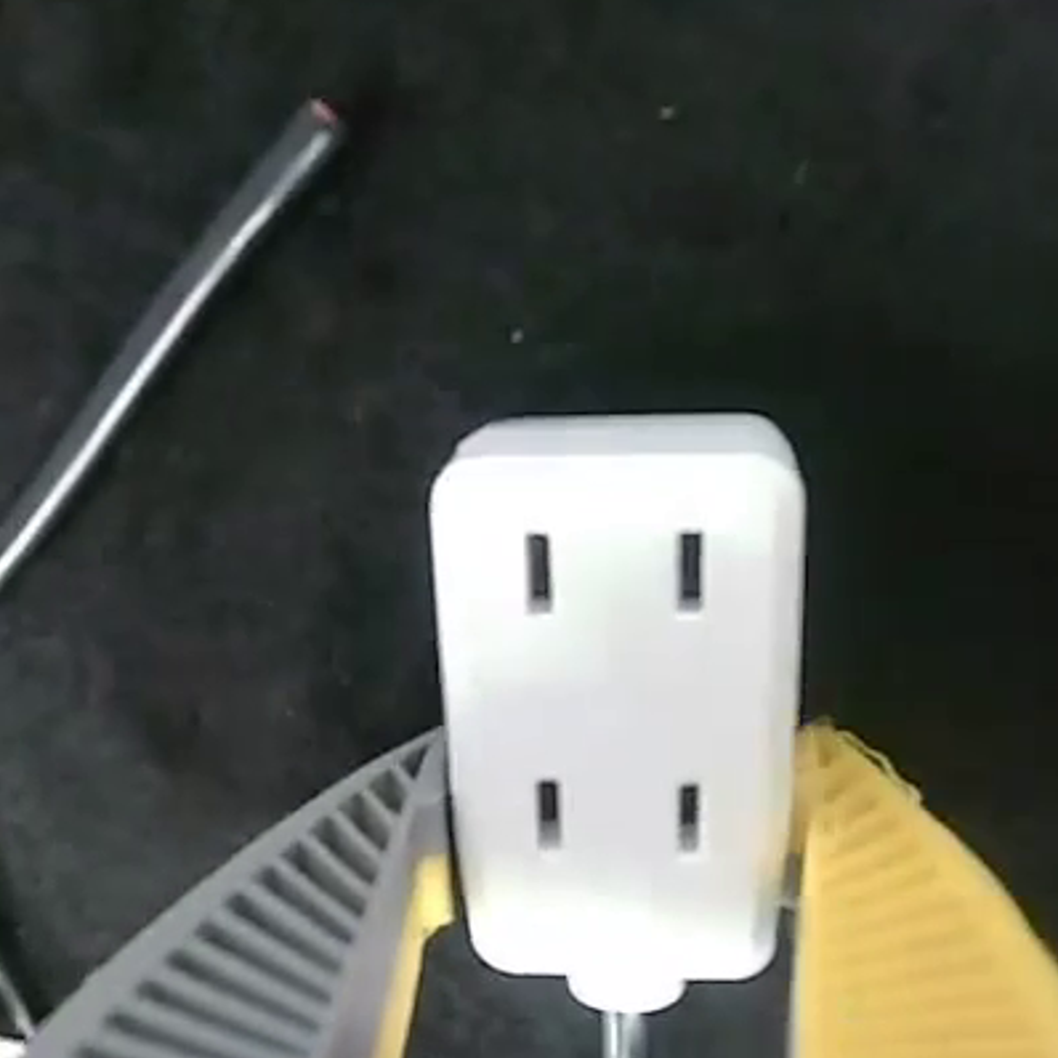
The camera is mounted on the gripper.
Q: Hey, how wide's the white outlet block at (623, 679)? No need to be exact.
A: approx. 0.03 m
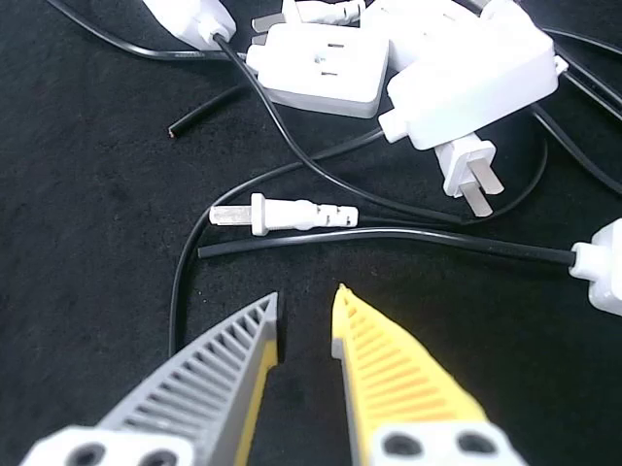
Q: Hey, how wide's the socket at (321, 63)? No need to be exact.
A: approx. 0.03 m
